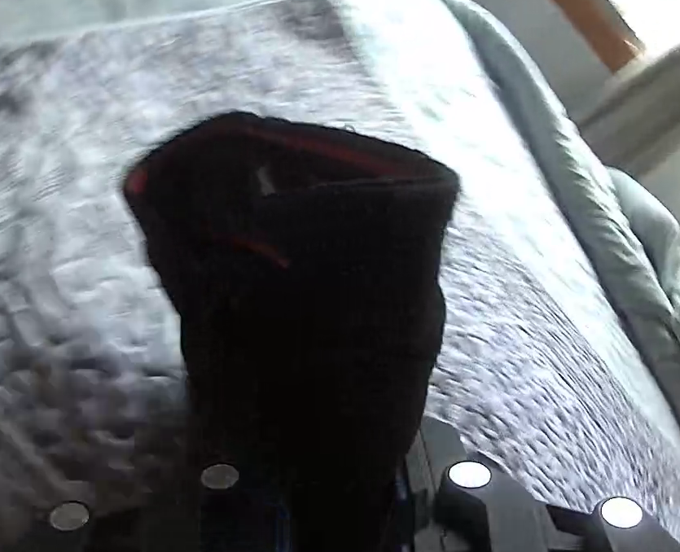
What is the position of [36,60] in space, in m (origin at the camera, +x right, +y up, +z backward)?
(-0.189, 0.131, -0.247)

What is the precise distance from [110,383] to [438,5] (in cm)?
141.5

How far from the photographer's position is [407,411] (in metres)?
0.083

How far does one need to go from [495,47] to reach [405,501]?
4.669 ft

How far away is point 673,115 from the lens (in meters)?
1.541

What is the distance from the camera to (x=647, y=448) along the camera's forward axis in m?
0.721

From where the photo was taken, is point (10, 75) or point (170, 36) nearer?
point (10, 75)

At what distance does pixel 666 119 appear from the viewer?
5.119 feet

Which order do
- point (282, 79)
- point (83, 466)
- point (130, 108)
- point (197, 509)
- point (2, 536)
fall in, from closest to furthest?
point (197, 509)
point (2, 536)
point (83, 466)
point (130, 108)
point (282, 79)

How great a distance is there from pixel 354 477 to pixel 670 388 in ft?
3.887

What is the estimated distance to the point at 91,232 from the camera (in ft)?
0.747

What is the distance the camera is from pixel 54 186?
221mm

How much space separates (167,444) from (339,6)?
59.1cm

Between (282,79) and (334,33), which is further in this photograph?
(334,33)

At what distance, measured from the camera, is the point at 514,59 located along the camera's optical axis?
1219mm

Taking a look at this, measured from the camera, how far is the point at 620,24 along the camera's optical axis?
1573 mm

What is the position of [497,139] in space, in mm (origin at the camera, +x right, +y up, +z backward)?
(341, 293, -1018)

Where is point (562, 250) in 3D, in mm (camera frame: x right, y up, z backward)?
(450, 49, -942)

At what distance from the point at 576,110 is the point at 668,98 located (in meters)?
0.386

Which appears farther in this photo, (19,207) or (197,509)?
(19,207)

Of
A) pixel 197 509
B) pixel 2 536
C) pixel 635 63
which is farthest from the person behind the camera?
pixel 635 63

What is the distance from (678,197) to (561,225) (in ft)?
3.850

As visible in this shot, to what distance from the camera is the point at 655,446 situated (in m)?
0.751
